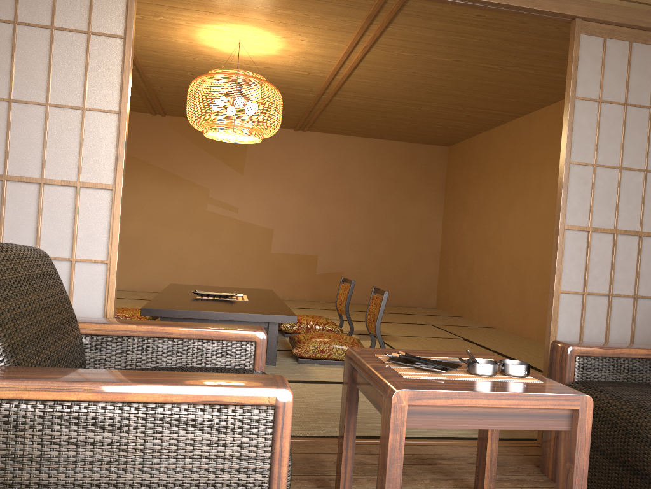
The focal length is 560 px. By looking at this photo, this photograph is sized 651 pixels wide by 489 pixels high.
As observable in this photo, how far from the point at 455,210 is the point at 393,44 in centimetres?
405

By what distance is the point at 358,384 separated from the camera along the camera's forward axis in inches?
68.5

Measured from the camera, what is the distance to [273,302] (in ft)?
14.6

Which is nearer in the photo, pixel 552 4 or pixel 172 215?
pixel 552 4

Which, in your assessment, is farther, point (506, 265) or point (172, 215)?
point (172, 215)

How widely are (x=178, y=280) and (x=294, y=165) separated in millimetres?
2358

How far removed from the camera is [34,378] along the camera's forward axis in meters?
1.11

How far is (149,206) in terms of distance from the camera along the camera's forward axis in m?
7.94

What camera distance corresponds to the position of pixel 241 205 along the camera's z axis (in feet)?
26.8

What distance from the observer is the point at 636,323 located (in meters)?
3.40

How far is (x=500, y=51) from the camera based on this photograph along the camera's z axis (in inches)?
179

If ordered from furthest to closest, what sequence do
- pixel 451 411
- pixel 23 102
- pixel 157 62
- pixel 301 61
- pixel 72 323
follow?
pixel 157 62
pixel 301 61
pixel 23 102
pixel 72 323
pixel 451 411

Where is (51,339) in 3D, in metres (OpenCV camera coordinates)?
(-0.72, 0.22, 1.48)

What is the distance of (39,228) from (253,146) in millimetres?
6173

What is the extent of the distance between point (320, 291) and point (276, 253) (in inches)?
33.9

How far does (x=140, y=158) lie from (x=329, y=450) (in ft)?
21.5

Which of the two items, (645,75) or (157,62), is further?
(157,62)

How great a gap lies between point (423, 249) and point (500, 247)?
1944mm

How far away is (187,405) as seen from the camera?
1.15 m

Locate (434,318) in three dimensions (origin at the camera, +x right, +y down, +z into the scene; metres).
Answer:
(1.42, 0.82, 7.34)

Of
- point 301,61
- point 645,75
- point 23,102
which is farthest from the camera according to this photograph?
point 301,61

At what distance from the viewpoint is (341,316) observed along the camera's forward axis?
5.54m

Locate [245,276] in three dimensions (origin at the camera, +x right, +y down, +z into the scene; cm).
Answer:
(-116, 29, 820)
